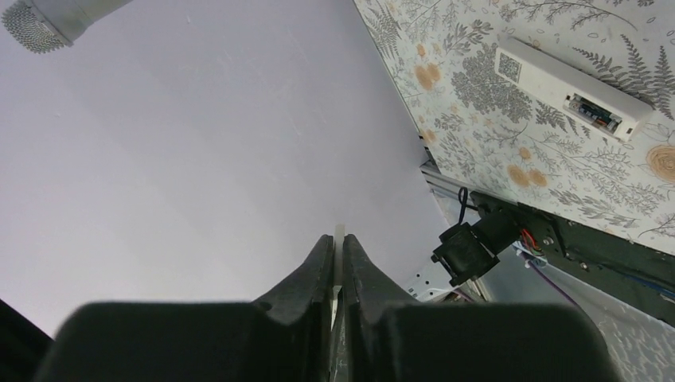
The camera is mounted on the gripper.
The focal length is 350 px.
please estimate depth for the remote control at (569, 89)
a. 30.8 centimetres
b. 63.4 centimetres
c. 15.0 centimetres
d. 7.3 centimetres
a
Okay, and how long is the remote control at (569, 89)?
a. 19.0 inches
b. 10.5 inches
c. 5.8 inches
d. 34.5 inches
c
